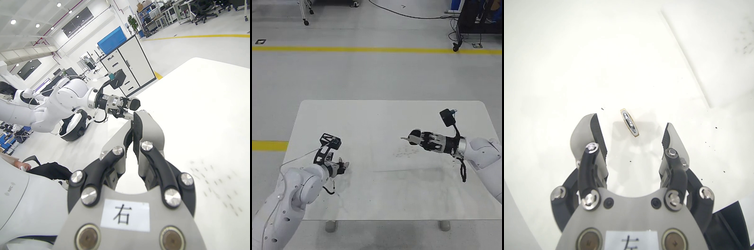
1. Find the depth of the spot at column 659, row 8.
a: 18.9 cm
b: 11.0 cm
a
2. Find the depth of the white bench located at column 558, row 59.
a: 9.9 cm
b: 19.7 cm
b
3. Find the depth of the spot at column 589, row 88.
a: 12.9 cm
b: 19.7 cm
b
4. Find the depth of the spot at column 678, row 72.
a: 19.1 cm
b: 9.9 cm
a
